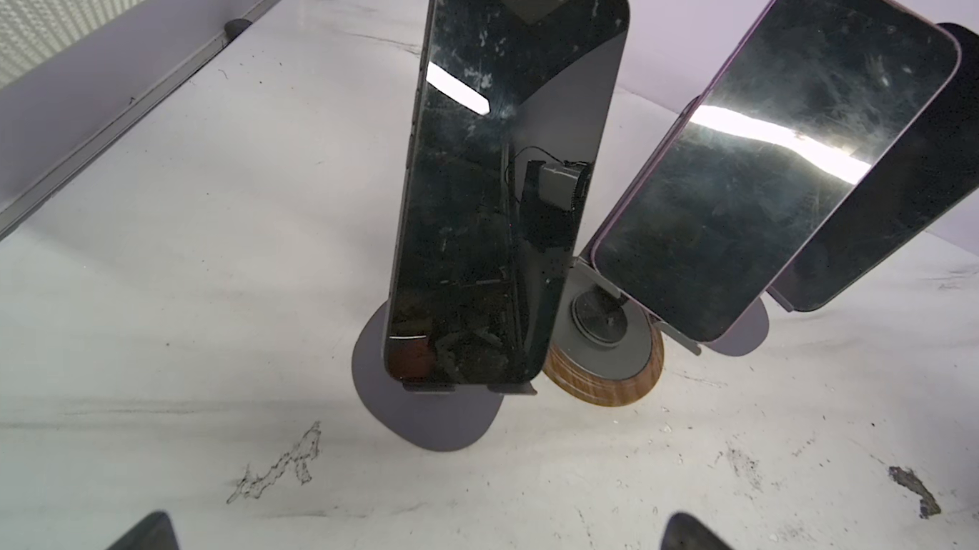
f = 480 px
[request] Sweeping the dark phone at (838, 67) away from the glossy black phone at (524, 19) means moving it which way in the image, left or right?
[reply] right
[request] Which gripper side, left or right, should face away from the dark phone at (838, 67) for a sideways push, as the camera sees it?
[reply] left
